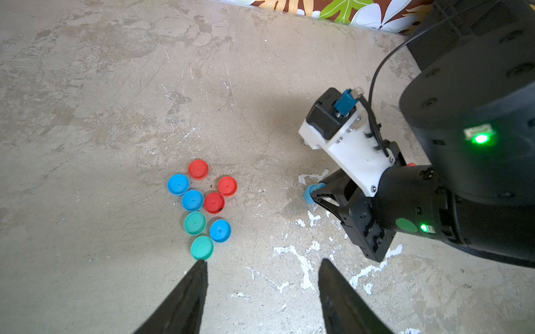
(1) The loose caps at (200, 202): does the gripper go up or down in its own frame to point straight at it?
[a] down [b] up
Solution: a
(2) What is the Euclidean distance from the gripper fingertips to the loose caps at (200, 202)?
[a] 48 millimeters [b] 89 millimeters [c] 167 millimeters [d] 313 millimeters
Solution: c
